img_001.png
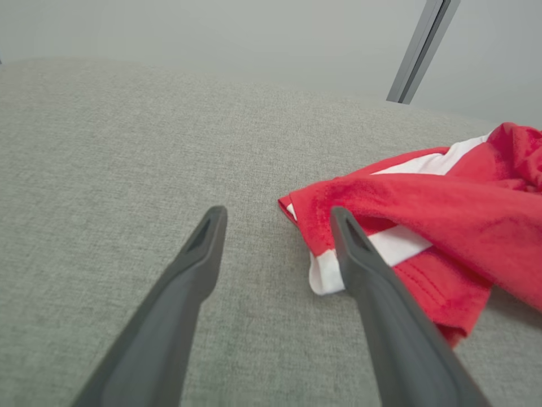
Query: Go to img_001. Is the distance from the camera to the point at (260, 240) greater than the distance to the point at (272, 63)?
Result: no
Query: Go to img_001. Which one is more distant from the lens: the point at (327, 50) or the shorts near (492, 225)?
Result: Depth comparison of the point at (327, 50) and the shorts near (492, 225): the farther is the point at (327, 50).
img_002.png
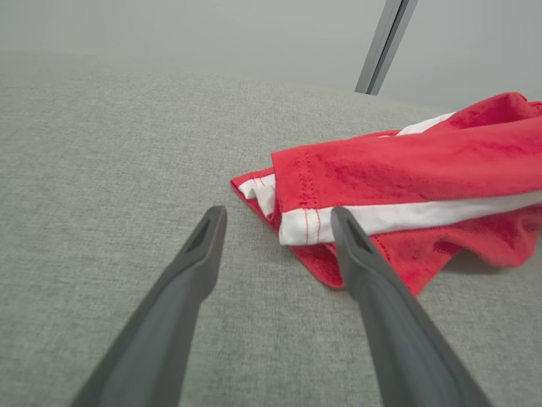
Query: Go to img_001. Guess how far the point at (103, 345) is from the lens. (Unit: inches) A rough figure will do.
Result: The camera sees the point at (103, 345) at a depth of 5 inches.
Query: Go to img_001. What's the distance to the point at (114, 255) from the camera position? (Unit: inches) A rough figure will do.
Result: The depth at the point at (114, 255) is 6 inches.
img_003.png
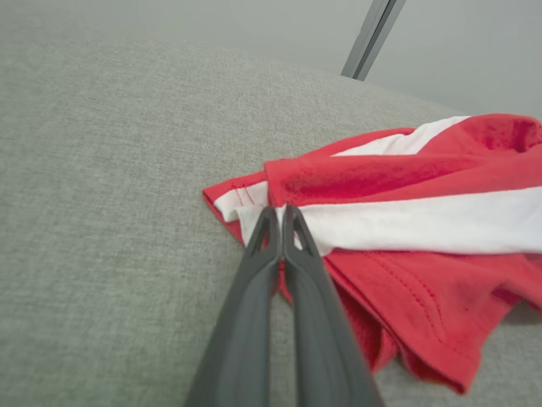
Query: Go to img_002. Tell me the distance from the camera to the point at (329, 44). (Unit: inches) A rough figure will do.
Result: The distance between the lens and the point at (329, 44) is 23 inches.
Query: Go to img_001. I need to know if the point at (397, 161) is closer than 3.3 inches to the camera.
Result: no
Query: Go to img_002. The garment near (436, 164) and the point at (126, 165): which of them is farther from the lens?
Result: In terms of distance to the camera, between the garment near (436, 164) and the point at (126, 165) the larger belongs to the point at (126, 165).
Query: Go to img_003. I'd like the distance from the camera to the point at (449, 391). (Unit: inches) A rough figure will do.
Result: The distance from the camera to the point at (449, 391) is 4 inches.
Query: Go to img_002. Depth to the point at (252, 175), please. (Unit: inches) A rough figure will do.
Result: The point at (252, 175) has a depth from the camera of 7 inches.
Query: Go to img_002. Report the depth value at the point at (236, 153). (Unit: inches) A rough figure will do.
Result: The z-distance from the camera to the point at (236, 153) is 8 inches.
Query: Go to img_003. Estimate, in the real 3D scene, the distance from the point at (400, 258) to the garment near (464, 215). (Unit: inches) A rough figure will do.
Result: From the point at (400, 258) to the garment near (464, 215) it is 2 inches.
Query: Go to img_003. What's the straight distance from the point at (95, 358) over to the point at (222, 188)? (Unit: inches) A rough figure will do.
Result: From the point at (95, 358) to the point at (222, 188) it is 3 inches.
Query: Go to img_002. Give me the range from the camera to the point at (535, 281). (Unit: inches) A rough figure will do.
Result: The range from the camera to the point at (535, 281) is 6 inches.
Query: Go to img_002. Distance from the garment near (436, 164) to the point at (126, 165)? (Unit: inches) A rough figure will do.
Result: The actual distance between the point at (126, 165) and the garment near (436, 164) is close to 7 inches.
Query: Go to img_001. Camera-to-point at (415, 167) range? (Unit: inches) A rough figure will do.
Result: The point at (415, 167) lies at roughly 8 inches from the camera.
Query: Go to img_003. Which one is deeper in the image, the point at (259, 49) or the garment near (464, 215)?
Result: Depth comparison of the garment near (464, 215) and the point at (259, 49): the farther is the point at (259, 49).
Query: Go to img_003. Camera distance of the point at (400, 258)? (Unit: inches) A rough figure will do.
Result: The point at (400, 258) has a depth from the camera of 4 inches.
